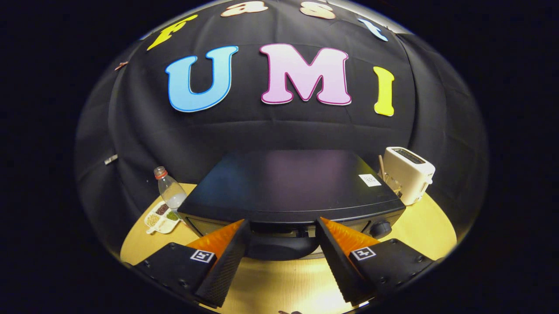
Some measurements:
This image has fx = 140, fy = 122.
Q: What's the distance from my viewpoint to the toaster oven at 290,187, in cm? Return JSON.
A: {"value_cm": 19.3}
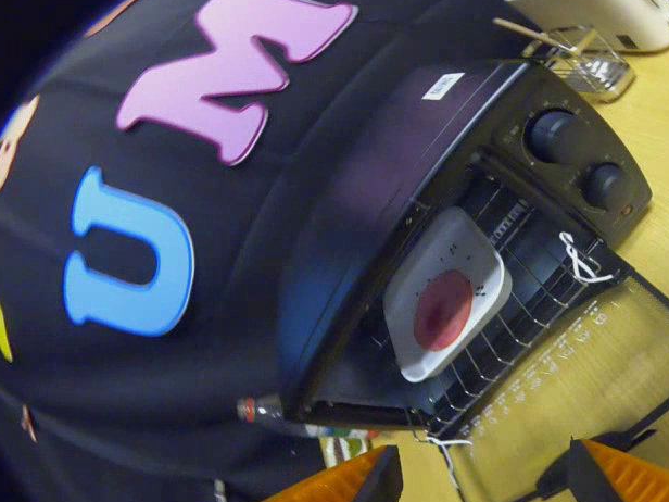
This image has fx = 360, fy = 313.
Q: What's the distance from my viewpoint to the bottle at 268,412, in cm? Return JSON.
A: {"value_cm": 38.3}
